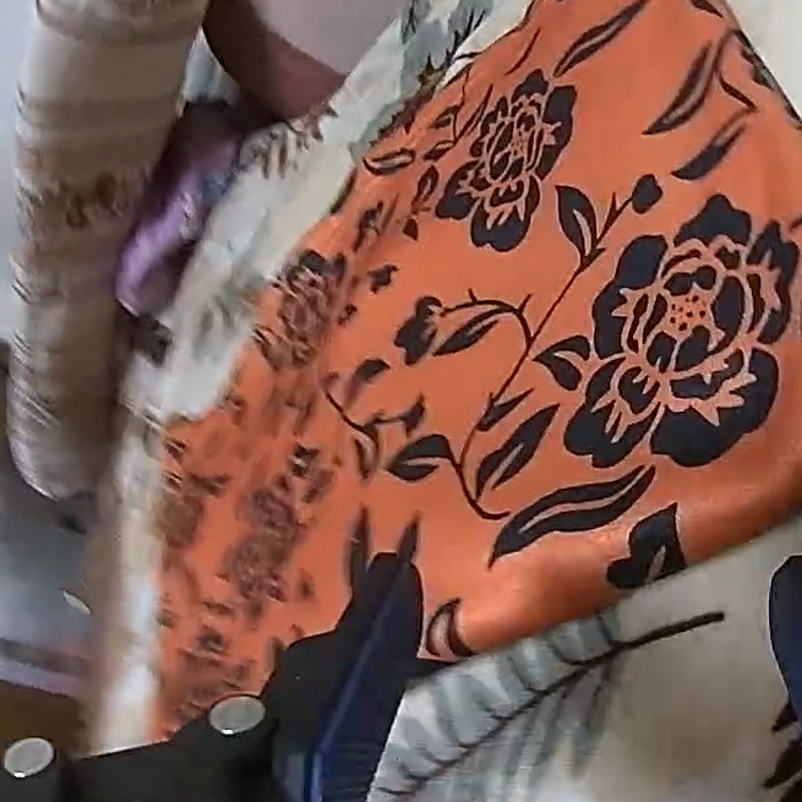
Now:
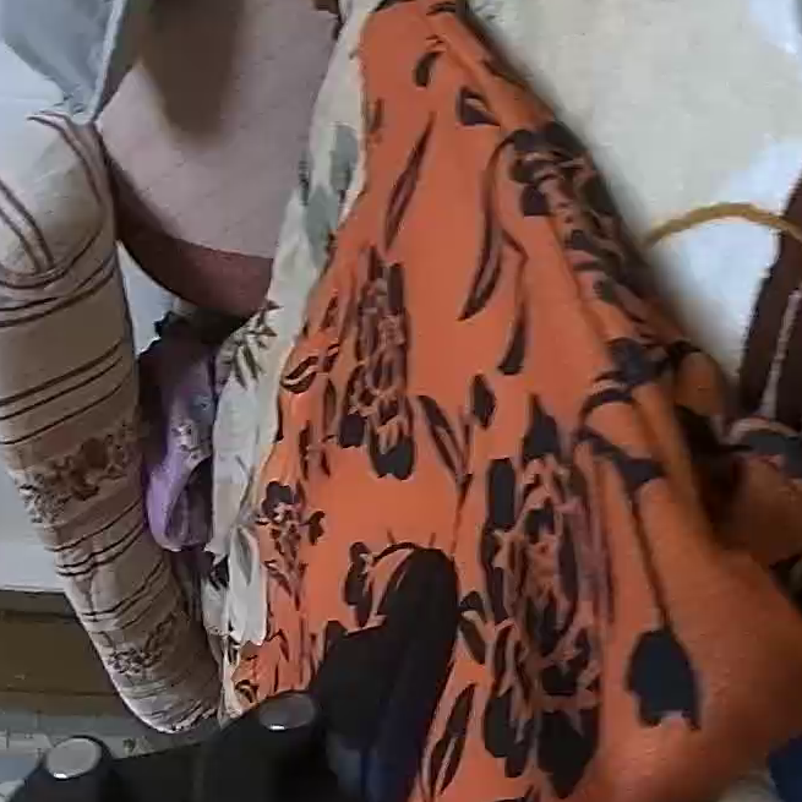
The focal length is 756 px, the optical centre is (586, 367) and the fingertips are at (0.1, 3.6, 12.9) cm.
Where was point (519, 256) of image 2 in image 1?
[745, 106]
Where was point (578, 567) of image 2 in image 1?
[747, 308]
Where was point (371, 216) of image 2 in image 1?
[542, 48]
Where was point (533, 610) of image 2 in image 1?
[668, 341]
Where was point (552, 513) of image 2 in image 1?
[712, 275]
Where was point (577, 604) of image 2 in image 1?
[735, 334]
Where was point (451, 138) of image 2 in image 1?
[670, 12]
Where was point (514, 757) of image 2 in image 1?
[608, 452]
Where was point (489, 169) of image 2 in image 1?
[718, 43]
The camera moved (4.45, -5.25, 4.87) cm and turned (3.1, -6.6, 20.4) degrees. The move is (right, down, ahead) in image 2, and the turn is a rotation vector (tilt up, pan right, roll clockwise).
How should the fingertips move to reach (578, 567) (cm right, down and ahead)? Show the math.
Match in image 1: (747, 308)
Lens distortion: small
Corrected for the turn = (747, 308) rotated by (-3.1, 6.6, -20.4) degrees = (813, 278)
Shift in y = 278 − 567 = -289 px
Pixels from centre = 278 − 367 = -89 px
Depth = (focal length × move down − pixels from centre × move ahead) ÷ shift = (756 × (-5.25) − (-89) × 4.87) ÷ (-289) = (-3969 − (-433.43)) ÷ (-289) = -3535.57 ÷ (-289) = 12.2 cm
Right of the camera = (x − centre x) × depth ÷ focal length = (578 − 586) × 12.2 ÷ 756 = -0.1 cm
Down from the camera = (y − centre y) × depth ÷ focal length = (567 − 367) × 12.2 ÷ 756 = 3.2 cm
Offset = (right, down, depth) − fingertips = (-0.1, 3.2, 12.2) − (0.1, 3.6, 12.9) = (-0.2, -0.4, -0.7) cm
If I closed now, would that point be between the fingertips? yes
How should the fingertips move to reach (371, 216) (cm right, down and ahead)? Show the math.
Match in image 1: (542, 48)
Lens distortion: noticeable, but triangulation still works here
Corrected for the turn = (542, 48) rotated by (-3.1, 6.6, -20.4) degrees = (529, 116)
Shift in x = 529 − 371 = 158 px
Pixels from centre = 529 − 586 = -57 px
Depth = (focal length × move right − pixels from centre × move ahead) ÷ shift = (756 × 4.45 − (-57) × 4.87) ÷ 158 = (3364.2 − (-277.59)) ÷ 158 = 3641.79 ÷ 158 = 23.0 cm
Right of the camera ≈ -6.8 cm
Down from the camera ≈ -4.8 cm
Offset = (right, down, depth) − fingertips = (-6.8, -4.8, 23.0) − (0.1, 3.6, 12.9) = (-6.9, -8.4, 10.1) cm
If I closed now, would that point be between the fingertips? no
